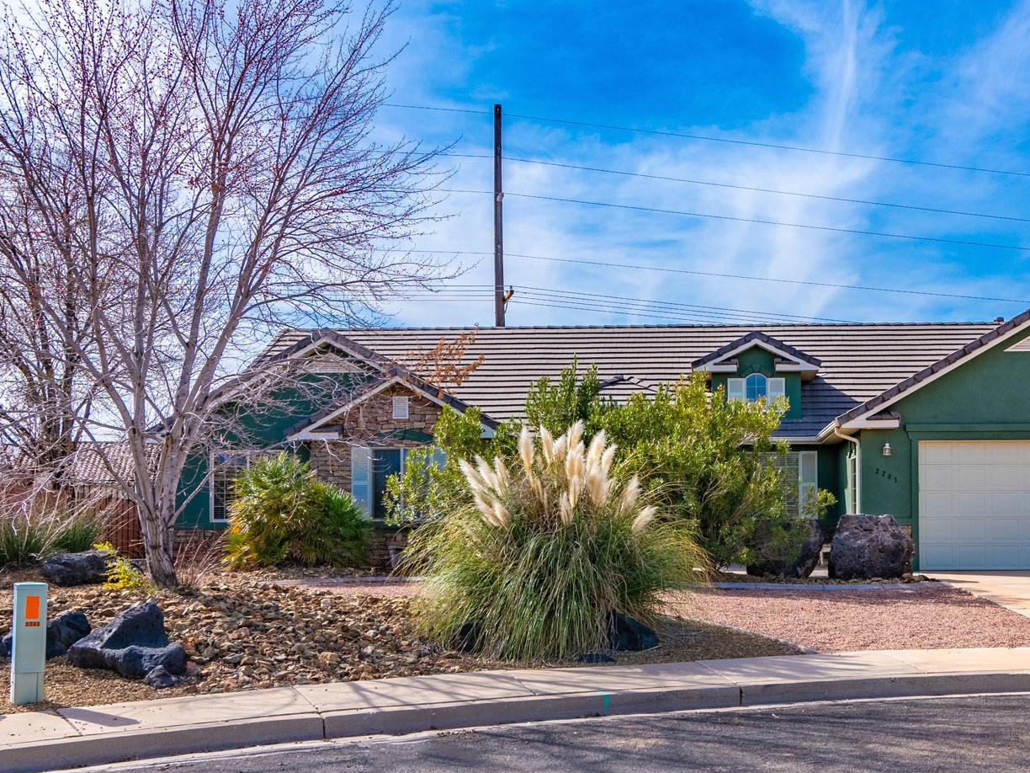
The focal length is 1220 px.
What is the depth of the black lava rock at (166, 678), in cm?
903.1
